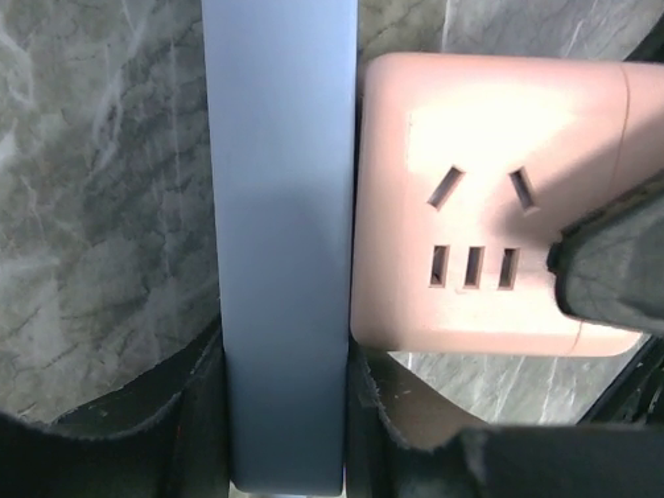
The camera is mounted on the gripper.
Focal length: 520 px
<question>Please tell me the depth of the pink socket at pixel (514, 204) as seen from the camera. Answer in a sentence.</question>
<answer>By my estimate, the pink socket at pixel (514, 204) is 9.2 cm from the camera.</answer>
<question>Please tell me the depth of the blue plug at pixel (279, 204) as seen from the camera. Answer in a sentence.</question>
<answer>By my estimate, the blue plug at pixel (279, 204) is 9.6 cm from the camera.</answer>
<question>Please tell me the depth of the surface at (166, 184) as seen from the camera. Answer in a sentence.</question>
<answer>By my estimate, the surface at (166, 184) is 12.8 cm from the camera.</answer>
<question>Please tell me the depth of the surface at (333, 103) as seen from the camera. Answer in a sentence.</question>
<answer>By my estimate, the surface at (333, 103) is 9.1 cm from the camera.</answer>
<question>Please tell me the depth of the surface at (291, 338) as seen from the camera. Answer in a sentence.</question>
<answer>By my estimate, the surface at (291, 338) is 11.0 cm from the camera.</answer>
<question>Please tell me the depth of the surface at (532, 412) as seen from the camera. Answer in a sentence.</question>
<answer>By my estimate, the surface at (532, 412) is 30.6 cm from the camera.</answer>
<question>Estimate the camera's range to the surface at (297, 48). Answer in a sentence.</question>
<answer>The z-distance from the camera to the surface at (297, 48) is 8.9 cm.</answer>
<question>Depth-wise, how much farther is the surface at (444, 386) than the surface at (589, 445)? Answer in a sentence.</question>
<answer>Along the depth axis, the surface at (444, 386) lies beyond the surface at (589, 445) by 20.2 cm.</answer>
